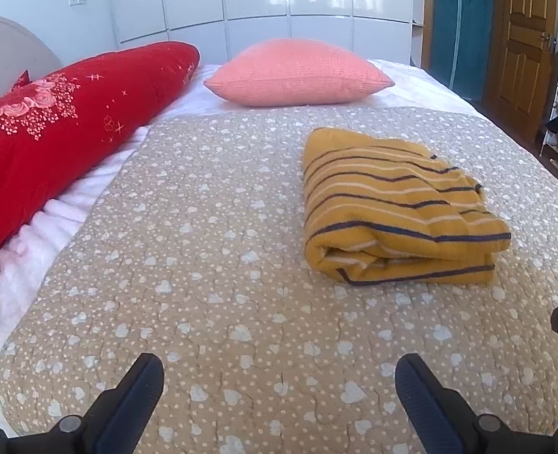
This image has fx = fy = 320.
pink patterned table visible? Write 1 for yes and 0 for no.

0

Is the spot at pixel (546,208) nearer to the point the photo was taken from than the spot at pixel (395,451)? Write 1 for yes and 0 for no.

0

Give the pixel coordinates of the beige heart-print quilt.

(232,315)

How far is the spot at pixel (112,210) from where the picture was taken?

roughly 42cm

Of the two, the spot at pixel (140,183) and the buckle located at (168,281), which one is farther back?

buckle not visible

